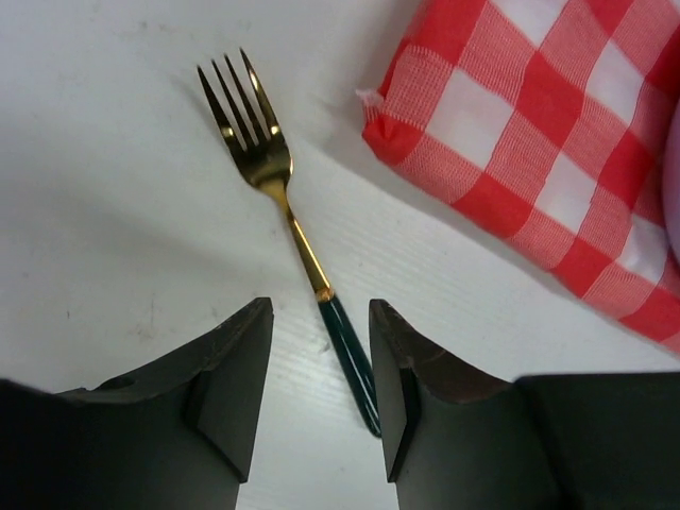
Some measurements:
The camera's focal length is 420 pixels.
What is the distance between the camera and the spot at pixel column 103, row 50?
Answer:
158 mm.
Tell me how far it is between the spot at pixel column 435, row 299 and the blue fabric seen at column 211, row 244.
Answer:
No blue fabric visible.
